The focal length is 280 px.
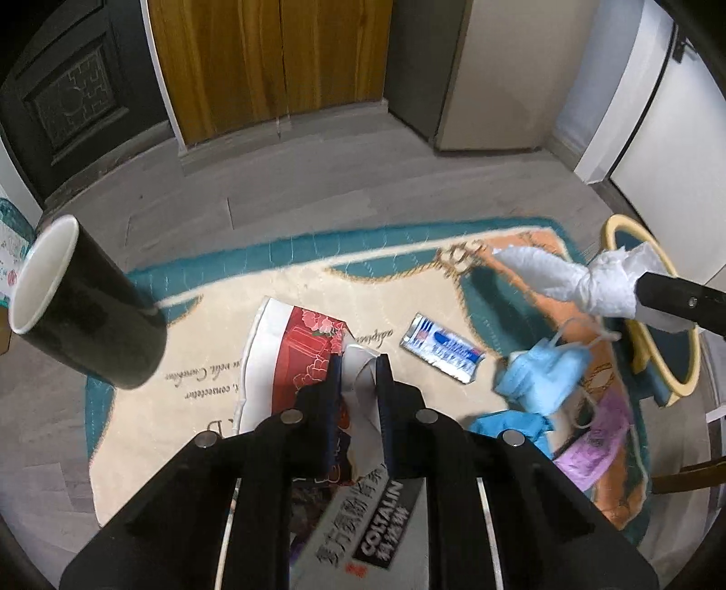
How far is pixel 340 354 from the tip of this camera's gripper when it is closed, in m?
0.013

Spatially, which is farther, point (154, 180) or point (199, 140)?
point (154, 180)

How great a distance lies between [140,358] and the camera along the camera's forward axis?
0.150 meters

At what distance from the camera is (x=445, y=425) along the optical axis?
0.073 meters

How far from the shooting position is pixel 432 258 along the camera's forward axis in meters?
0.222

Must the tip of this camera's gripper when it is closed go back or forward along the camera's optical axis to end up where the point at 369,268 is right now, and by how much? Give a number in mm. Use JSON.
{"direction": "forward", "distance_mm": 83}

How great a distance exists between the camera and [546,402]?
13.7cm

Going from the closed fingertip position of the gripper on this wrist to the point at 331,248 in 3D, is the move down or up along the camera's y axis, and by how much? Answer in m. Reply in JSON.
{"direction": "up", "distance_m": 0.073}

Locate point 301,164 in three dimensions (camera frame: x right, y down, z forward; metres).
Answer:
(-0.148, -0.337, 0.640)

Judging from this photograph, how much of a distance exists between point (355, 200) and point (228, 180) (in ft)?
1.097

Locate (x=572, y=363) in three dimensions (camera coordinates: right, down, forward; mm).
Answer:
(149, 46, 150)

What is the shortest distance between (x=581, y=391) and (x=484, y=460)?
18.4 cm

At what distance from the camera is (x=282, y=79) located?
1.726ft

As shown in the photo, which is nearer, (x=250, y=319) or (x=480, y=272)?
(x=250, y=319)

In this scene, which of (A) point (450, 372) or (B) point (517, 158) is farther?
(B) point (517, 158)

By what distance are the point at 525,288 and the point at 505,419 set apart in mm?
131

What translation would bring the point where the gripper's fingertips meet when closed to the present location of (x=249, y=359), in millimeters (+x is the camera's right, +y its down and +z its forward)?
(-53, -5, -5)

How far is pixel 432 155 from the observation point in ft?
2.274

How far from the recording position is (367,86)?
2.096ft

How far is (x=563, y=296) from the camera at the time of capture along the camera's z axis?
125 mm

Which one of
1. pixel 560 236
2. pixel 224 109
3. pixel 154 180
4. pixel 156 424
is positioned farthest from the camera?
pixel 154 180

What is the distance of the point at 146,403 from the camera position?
0.500ft

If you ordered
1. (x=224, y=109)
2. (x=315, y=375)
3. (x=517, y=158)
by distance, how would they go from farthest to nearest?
(x=517, y=158) → (x=224, y=109) → (x=315, y=375)

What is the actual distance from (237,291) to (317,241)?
74 millimetres

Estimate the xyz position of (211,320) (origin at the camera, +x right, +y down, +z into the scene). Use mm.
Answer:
(-110, 17, 187)

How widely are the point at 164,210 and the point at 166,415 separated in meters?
0.624

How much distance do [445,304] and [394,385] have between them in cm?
12.2
